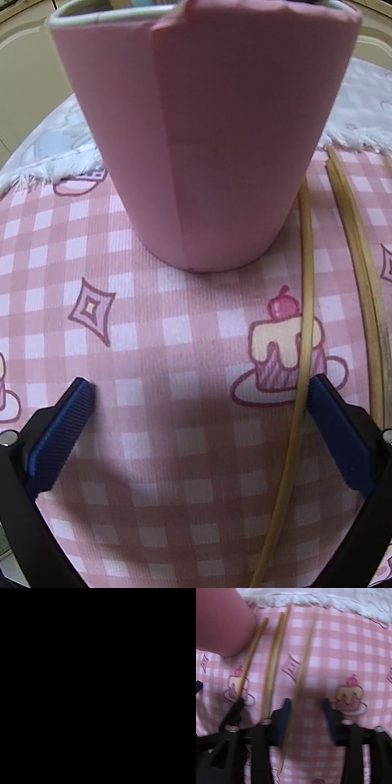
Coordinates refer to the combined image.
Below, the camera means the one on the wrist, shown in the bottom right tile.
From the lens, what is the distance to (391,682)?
0.364 ft

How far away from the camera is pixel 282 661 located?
0.126m

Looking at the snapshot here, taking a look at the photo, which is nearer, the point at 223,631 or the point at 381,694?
the point at 223,631

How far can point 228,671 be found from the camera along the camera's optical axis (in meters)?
0.136

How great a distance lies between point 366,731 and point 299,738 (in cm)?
8.4

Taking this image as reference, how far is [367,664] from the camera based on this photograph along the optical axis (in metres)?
0.115

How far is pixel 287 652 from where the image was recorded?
0.410 feet

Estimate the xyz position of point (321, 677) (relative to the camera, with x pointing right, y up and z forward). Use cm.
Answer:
(3.2, 1.0, 12.2)

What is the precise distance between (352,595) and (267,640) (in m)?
0.146

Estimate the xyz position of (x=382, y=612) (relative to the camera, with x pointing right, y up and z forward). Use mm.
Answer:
(137, 113, 100)

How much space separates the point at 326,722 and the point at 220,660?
0.172 m

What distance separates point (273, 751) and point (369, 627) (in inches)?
8.76

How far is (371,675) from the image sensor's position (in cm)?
11.5

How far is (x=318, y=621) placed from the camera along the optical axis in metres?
0.118

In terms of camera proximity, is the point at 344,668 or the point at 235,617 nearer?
the point at 235,617

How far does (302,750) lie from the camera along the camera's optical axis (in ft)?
0.429
